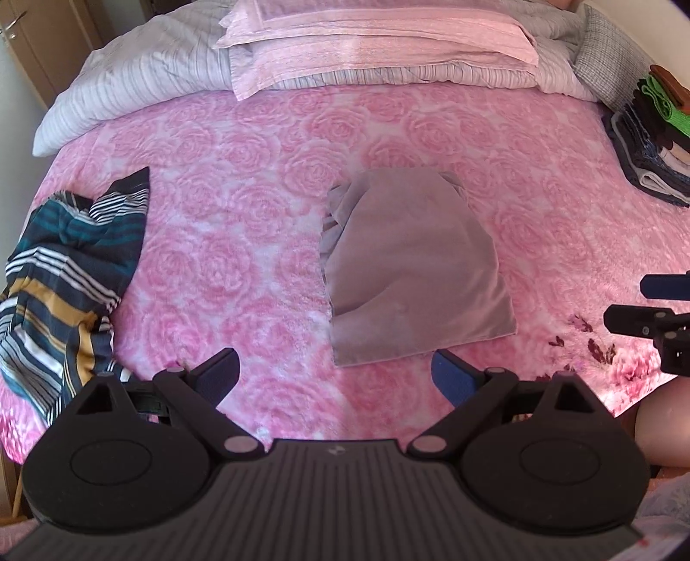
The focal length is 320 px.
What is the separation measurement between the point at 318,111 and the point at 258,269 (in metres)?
0.404

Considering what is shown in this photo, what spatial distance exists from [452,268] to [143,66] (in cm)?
82.9

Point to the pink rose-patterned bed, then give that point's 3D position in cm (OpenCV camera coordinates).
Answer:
(242, 242), at (-16.0, -5.1, 51.5)

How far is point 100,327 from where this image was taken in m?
0.372

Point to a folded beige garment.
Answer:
(410, 268)

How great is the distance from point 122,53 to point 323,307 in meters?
0.897

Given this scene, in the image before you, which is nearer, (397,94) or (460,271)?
(460,271)

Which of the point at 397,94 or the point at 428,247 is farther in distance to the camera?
the point at 397,94

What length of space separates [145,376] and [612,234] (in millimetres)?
950

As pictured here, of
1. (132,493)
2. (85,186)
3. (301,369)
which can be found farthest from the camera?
(85,186)

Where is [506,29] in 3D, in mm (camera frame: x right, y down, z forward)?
(412, -596, 533)

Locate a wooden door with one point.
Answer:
(26,48)

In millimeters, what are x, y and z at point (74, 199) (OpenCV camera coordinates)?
(-556, -156, 491)

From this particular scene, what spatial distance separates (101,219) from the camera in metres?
0.480

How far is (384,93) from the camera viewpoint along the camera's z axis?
0.688 meters

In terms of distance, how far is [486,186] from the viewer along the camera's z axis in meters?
0.573

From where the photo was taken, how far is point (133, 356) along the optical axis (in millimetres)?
405

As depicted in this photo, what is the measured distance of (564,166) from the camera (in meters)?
0.607

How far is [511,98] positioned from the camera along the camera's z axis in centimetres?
69.7

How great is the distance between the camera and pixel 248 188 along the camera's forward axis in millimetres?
564
